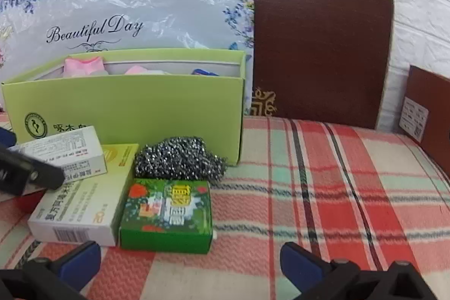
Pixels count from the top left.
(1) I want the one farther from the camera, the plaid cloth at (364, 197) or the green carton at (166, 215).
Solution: I think the plaid cloth.
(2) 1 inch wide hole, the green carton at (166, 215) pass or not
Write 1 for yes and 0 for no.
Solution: 0
